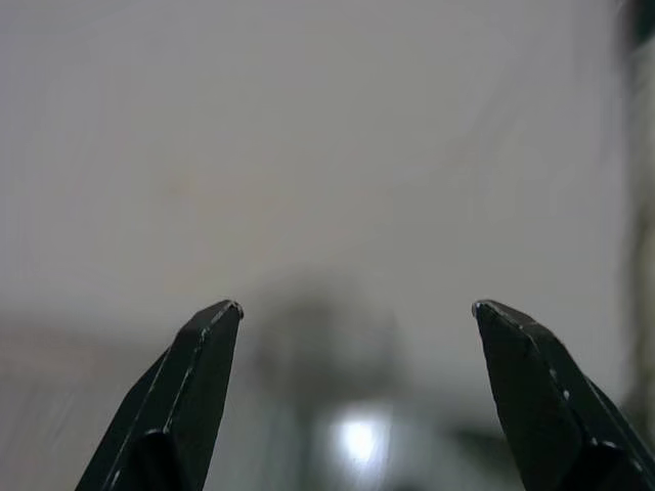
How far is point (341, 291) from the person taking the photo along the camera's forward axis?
294mm

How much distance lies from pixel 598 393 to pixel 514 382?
0.065 feet

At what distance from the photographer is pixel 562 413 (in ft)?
0.235

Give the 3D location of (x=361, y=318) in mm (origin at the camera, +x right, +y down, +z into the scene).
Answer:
(22, 52, 288)

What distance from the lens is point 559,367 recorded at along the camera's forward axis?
7.6 cm

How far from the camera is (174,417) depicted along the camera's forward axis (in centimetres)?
6.9

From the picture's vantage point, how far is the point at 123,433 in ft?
0.220

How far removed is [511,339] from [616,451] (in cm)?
3.1

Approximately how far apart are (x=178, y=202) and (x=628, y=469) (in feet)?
1.023

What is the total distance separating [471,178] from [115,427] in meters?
0.302

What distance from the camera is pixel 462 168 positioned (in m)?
0.324

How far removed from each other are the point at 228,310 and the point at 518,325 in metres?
0.067

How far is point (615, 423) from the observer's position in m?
0.066

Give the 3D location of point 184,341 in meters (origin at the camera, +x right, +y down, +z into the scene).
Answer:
(-0.030, 0.020, 0.085)

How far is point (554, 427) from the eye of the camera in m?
0.074

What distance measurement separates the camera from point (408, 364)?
0.918ft

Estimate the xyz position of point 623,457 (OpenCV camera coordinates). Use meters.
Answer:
(0.045, 0.033, 0.064)
